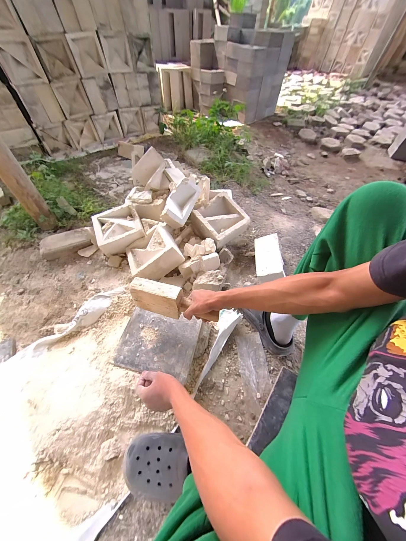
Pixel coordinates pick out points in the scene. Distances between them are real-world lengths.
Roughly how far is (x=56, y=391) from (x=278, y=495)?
61.3 cm

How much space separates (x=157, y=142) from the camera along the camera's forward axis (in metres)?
1.60

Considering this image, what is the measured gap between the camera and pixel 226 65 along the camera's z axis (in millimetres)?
1919

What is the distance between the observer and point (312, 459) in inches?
9.85

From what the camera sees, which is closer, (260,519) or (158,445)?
(260,519)

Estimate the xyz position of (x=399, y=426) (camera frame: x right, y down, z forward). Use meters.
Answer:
(0.213, 0.169, 0.206)

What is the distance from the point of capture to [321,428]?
0.898ft

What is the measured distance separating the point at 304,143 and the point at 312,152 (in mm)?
188

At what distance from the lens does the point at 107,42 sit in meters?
1.15

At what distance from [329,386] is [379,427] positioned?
0.10m

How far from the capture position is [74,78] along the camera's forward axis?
1.20m

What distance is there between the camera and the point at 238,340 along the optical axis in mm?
662

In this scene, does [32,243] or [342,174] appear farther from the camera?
[342,174]

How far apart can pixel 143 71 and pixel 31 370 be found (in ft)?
6.28

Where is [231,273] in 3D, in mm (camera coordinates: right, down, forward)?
(130, 15, 855)

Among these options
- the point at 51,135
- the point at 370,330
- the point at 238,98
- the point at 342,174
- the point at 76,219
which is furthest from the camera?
the point at 238,98

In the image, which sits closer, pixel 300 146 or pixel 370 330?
pixel 370 330

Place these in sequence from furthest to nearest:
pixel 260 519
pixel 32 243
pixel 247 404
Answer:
pixel 32 243, pixel 247 404, pixel 260 519

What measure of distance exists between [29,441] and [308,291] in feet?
2.50

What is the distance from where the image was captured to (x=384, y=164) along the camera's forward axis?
196.6 cm

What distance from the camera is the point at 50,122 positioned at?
1.28 meters

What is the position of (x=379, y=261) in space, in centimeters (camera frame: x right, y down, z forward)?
(25.4, -1.3, 27.4)

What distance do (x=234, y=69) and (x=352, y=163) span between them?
1.56 metres
